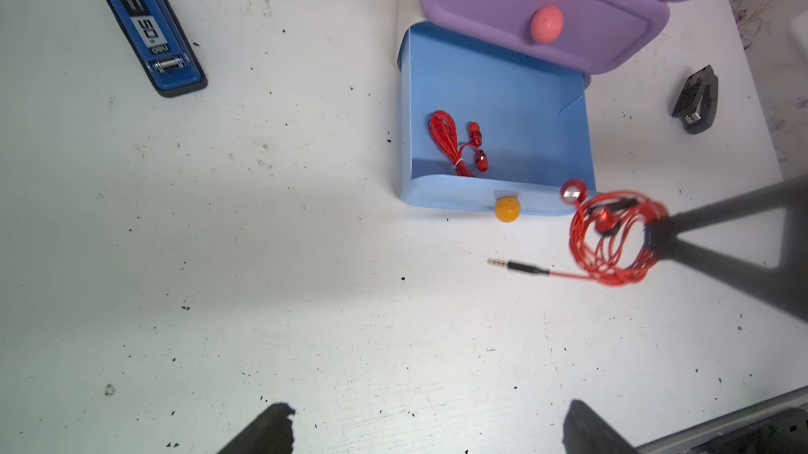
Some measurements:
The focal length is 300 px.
lateral and vertical fingertip move to the purple drawer seen at (487,7): Right by 2 inches; up by 5 inches.
the pink knob lateral position vs fingertips: Right by 4 inches.
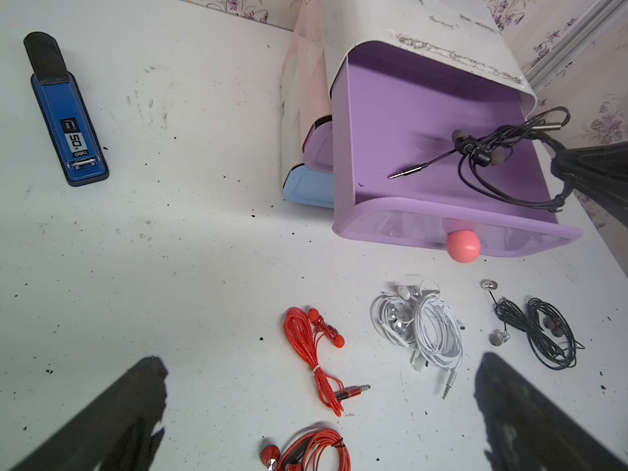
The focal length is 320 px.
the pink knob seen at (464,245) lateral position vs fingertips: Right by 4 inches.
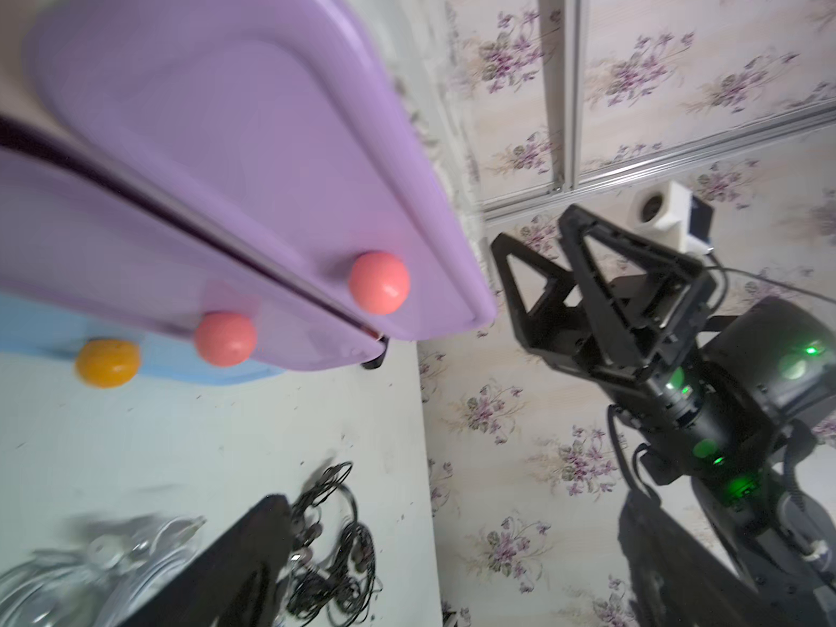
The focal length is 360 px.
the pink knob seen at (379,277) lateral position vs fingertips: Left by 1 inch.
